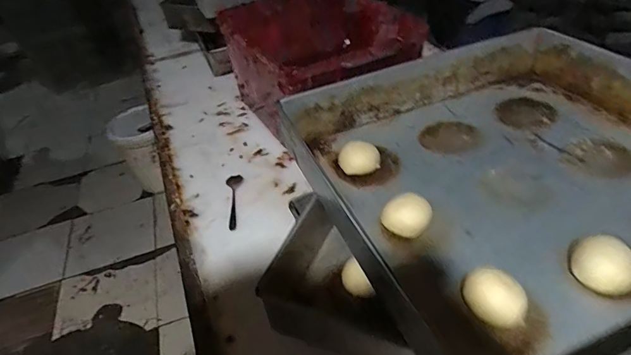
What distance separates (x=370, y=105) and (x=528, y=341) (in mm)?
345

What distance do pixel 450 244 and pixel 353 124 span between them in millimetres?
238

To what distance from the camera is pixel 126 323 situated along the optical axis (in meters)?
1.59

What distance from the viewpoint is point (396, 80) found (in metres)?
0.57

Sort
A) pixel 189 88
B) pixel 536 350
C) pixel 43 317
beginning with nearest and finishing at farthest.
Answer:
pixel 536 350 → pixel 189 88 → pixel 43 317

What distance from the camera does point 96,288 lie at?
5.646ft

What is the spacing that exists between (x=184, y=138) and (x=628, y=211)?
2.395ft

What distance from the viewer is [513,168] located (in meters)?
0.49

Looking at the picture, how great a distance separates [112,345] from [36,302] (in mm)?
399

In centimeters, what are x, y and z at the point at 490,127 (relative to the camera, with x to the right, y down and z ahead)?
(22.9, -6.5, 55.1)

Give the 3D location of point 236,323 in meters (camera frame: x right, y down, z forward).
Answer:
(-0.099, 0.183, 0.526)

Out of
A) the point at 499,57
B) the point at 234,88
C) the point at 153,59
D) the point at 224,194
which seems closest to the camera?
the point at 499,57

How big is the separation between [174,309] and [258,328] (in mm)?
1209

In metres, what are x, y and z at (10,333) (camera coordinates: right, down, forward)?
(-1.164, 0.597, 1.606)

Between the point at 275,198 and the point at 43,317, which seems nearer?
the point at 275,198

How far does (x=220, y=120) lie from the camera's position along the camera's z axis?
2.939 ft

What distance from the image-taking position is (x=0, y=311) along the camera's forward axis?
167.6cm

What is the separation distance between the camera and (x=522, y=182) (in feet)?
1.54

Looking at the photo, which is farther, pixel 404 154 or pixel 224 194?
pixel 224 194

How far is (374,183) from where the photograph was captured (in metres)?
0.49

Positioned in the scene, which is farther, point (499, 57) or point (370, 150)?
point (499, 57)

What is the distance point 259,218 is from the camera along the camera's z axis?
2.190ft

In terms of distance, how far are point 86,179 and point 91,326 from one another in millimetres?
873
